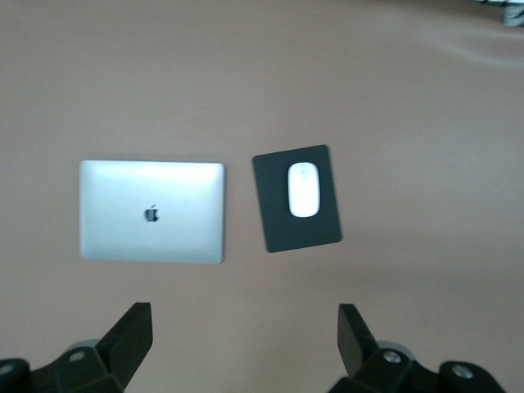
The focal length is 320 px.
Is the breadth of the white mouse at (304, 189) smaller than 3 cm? No
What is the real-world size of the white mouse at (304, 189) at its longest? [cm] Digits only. 11.4
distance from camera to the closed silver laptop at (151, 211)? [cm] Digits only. 66.8
